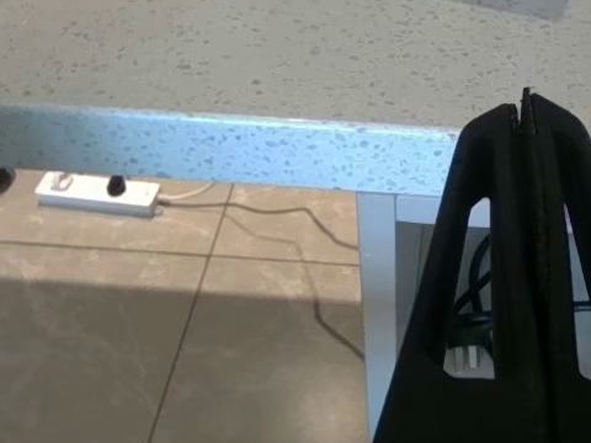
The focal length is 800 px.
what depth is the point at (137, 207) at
approx. 51.9 in

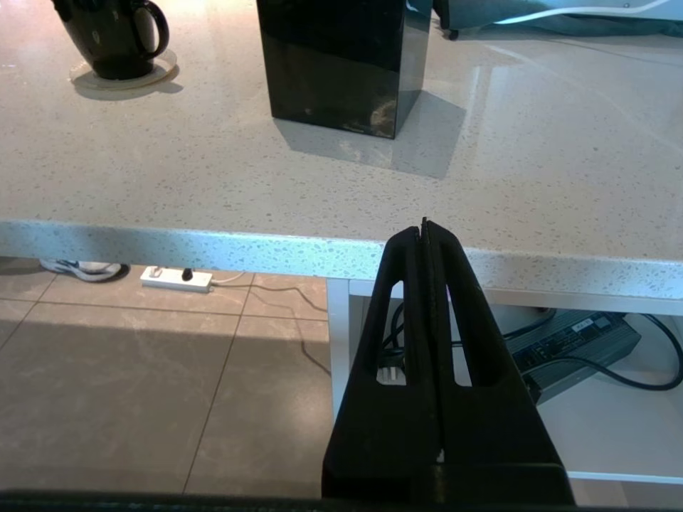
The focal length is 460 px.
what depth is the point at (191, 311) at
approx. 48.7 in

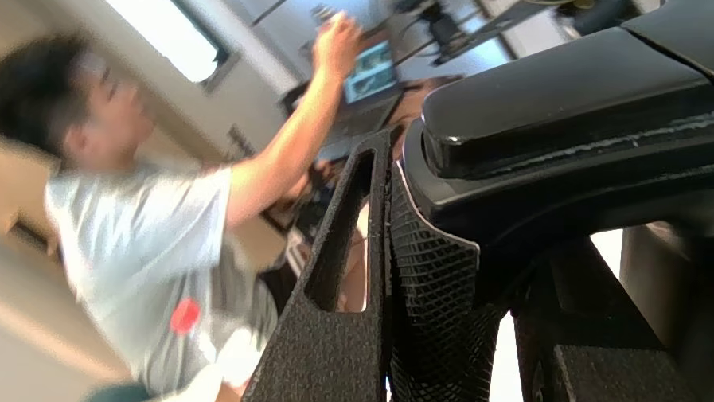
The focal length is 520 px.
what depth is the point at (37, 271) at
approx. 87.1 in

